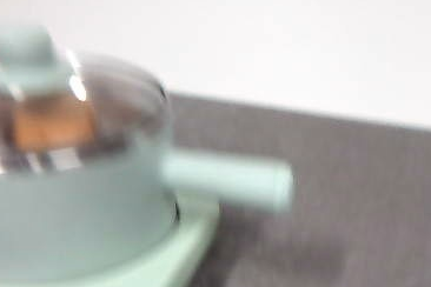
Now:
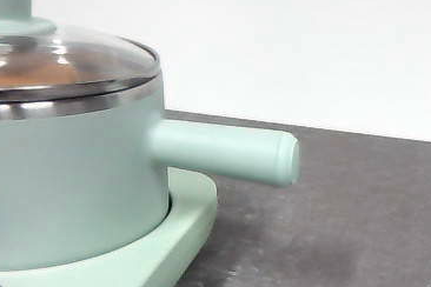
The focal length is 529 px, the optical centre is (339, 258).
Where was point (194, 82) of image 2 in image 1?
[193, 68]
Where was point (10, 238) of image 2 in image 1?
[41, 257]
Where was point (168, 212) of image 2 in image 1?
[176, 220]
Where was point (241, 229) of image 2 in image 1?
[241, 228]
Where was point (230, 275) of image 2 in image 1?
[231, 275]
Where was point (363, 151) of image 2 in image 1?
[355, 139]
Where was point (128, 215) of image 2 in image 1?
[142, 232]
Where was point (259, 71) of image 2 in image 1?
[256, 57]
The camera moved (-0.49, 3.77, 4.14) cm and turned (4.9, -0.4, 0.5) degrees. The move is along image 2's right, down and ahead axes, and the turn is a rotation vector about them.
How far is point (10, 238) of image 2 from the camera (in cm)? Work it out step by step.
In image 1: (41, 257)
Lens distortion: small
Without the rotation = (41, 257) rotated by (-4.9, 0.4, -0.5) degrees = (45, 305)
Disparity in y = 305 - 238 = 67 px
Pixels from centre = 305 - 258 = 47 px
Depth = (focal length * move down - pixels from centre * move ahead) / disparity = (529 * 3.77 - 47 * 4.14) / 67 = (1994.33 - 194.58) / 67 = 1799.75 / 67 = 26.9 cm
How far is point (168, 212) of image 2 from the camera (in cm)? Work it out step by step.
In image 1: (176, 220)
Lens distortion: small
Without the rotation = (176, 220) rotated by (-4.9, 0.4, -0.5) degrees = (180, 267)
Disparity in y = 267 - 212 = 55 px
Pixels from centre = 267 - 258 = 9 px
Depth = (focal length * move down - pixels from centre * move ahead) / disparity = (529 * 3.77 - 9 * 4.14) / 55 = (1994.33 - 37.26) / 55 = 1957.07 / 55 = 35.6 cm
